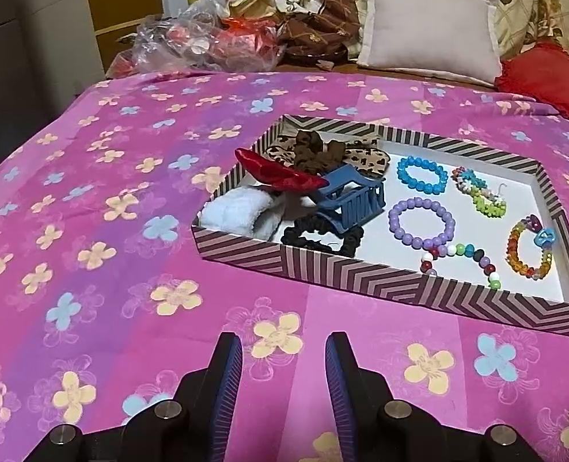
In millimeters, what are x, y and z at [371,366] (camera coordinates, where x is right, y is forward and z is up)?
(57, 217, -89)

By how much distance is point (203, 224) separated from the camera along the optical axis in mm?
282

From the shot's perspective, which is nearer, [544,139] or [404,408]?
[404,408]

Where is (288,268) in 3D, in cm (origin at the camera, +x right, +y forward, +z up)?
(0.3, 26.8, -2.8)

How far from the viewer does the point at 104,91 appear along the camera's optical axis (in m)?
0.684

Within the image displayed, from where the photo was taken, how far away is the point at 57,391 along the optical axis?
0.206 meters

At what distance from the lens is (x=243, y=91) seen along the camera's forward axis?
639mm

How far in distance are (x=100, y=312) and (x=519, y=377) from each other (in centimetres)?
33.0

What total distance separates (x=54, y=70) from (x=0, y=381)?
162.7 cm

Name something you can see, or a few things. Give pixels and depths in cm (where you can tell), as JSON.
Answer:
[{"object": "pink flowered bedspread", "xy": [54, 268], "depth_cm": 30.5}, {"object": "red bow", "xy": [279, 174], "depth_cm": 28.8}, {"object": "shallow tray", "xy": [377, 283], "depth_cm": 24.6}, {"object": "white fluffy band", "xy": [236, 214]}, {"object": "black scrunchie", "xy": [322, 240], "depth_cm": 30.6}, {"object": "red cushion", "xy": [567, 96], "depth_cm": 57.3}]

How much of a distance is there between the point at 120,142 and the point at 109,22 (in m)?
0.996

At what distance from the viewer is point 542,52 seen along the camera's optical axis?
27.05 inches

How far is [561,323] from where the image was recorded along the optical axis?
204 mm

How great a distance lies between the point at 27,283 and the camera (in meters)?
0.292

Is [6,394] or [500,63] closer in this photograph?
[6,394]

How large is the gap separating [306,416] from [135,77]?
837 millimetres

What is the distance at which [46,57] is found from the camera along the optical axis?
1.237 metres

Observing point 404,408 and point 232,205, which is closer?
point 404,408
